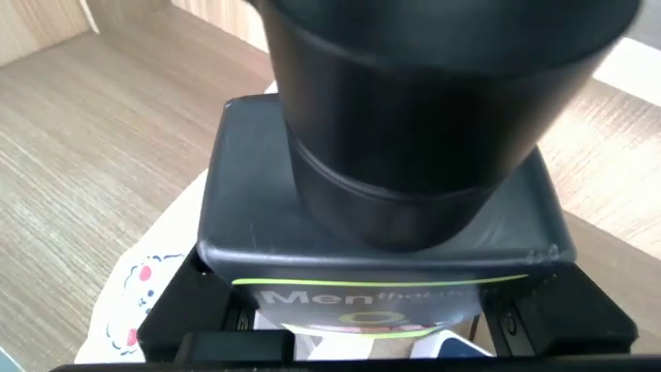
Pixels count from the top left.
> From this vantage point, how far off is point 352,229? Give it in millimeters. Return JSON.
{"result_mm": 63}
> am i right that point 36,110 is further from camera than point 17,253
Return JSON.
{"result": true}
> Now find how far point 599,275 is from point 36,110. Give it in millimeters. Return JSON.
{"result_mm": 733}
